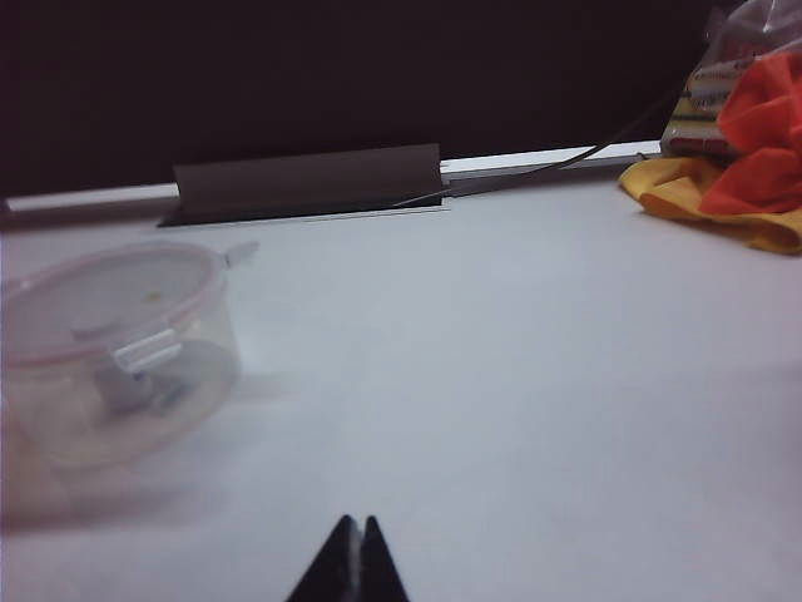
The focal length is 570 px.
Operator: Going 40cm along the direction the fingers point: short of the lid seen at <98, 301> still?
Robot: no
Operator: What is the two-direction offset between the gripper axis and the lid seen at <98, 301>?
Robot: 21.8cm left; 13.3cm down
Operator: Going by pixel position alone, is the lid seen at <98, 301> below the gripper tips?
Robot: no
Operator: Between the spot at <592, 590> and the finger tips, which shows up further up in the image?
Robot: the finger tips
